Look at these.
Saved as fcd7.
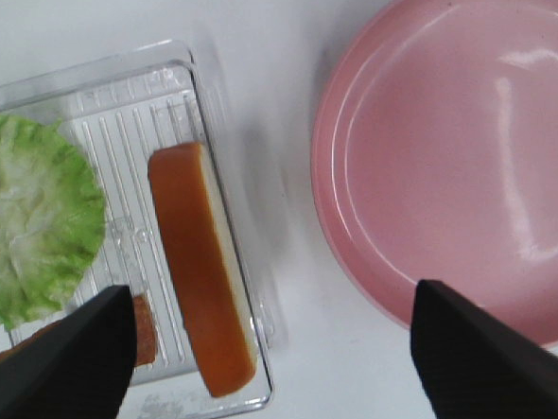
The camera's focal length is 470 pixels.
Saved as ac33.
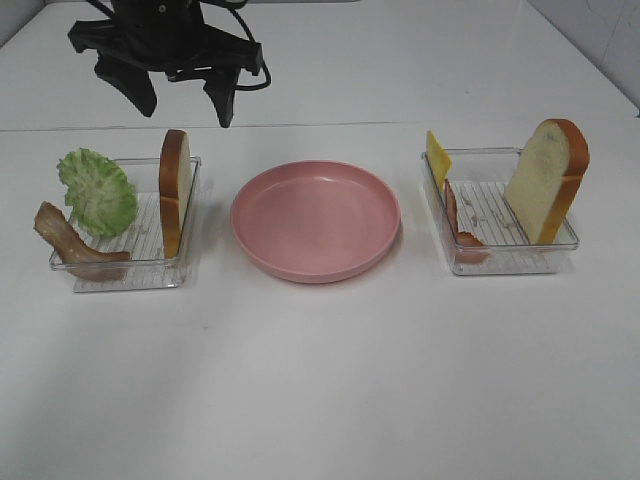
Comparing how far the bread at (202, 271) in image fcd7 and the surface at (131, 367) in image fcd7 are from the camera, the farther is the bread at (202, 271) in image fcd7.
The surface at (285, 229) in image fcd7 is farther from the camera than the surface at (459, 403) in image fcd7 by 19.7 centimetres.
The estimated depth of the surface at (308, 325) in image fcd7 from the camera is 30.2 centimetres.
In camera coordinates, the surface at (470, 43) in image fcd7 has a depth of 27.6 centimetres.
